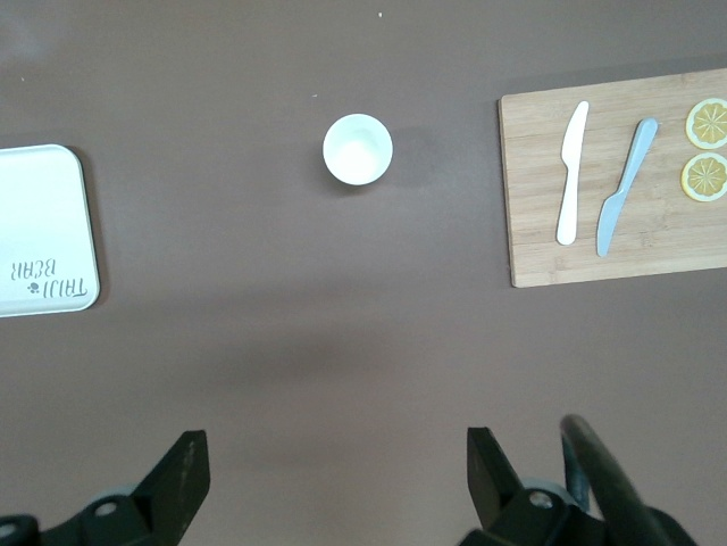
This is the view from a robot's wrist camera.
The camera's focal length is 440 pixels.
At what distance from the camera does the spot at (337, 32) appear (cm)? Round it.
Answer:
55 cm.
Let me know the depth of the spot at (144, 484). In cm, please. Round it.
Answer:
12 cm.
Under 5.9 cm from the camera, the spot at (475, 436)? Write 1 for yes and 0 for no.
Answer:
0
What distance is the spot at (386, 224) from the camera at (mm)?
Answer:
571 mm.
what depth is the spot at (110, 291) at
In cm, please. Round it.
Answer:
60 cm.
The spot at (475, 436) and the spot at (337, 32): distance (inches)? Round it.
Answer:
21 in.
